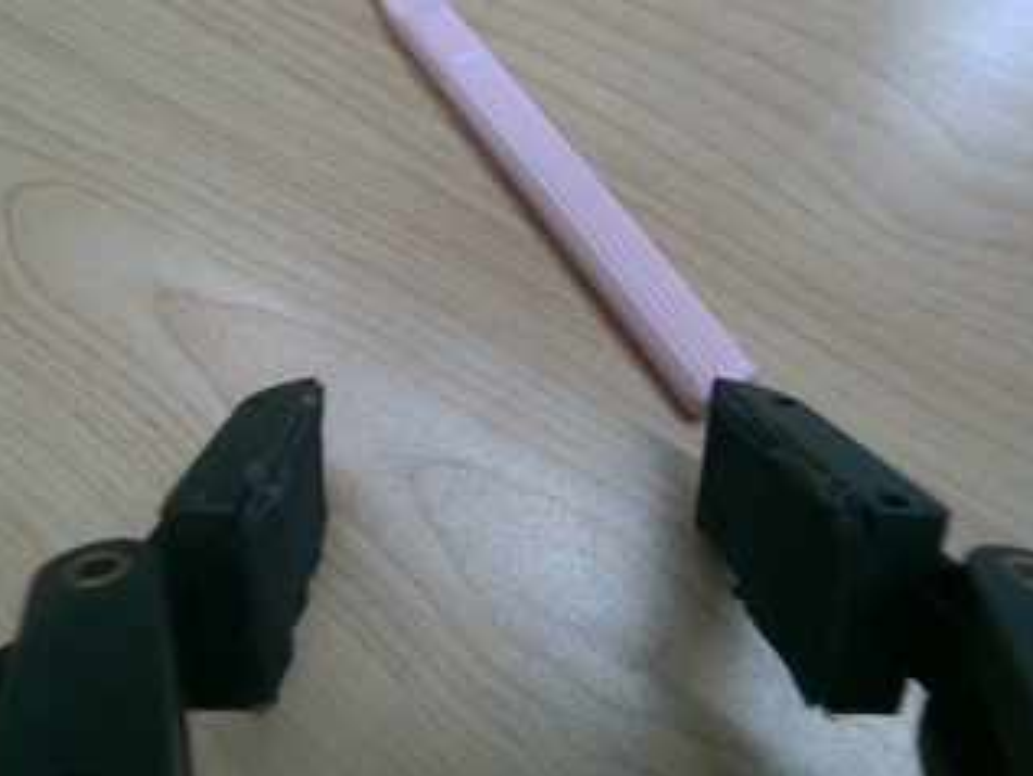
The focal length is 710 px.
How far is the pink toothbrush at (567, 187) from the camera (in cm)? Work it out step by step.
Actual span ~ 1.2 cm
Edge pixels: (538, 212), (589, 171)
Span in pixels = sqrt((589 - 538)**2 + (212 - 171)**2) = 65 px
Distance from the camera = focal length * actual span / span in pixels = 710 * 1.2 / 65 = 13.1 cm
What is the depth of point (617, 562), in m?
0.11
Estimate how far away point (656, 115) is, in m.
0.15
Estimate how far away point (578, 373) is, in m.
0.12
